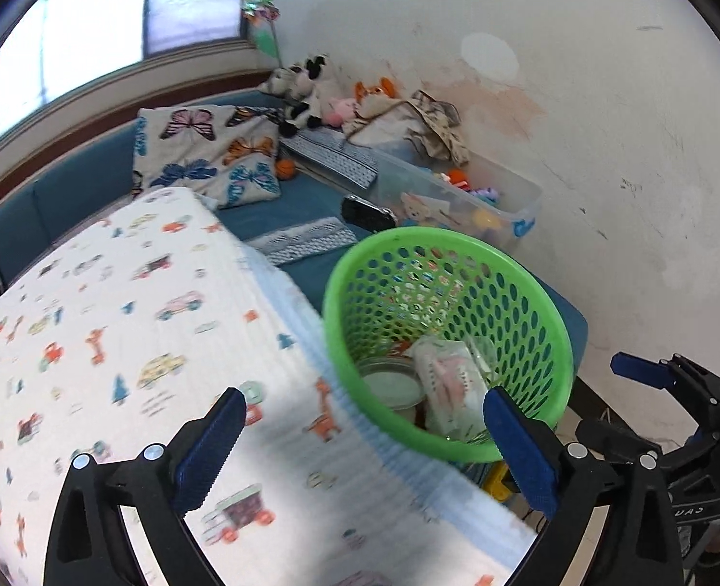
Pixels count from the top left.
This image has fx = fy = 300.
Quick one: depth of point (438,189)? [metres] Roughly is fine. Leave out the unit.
0.65
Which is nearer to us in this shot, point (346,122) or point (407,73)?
point (407,73)
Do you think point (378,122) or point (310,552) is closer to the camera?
point (310,552)
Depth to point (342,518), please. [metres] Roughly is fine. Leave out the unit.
0.15
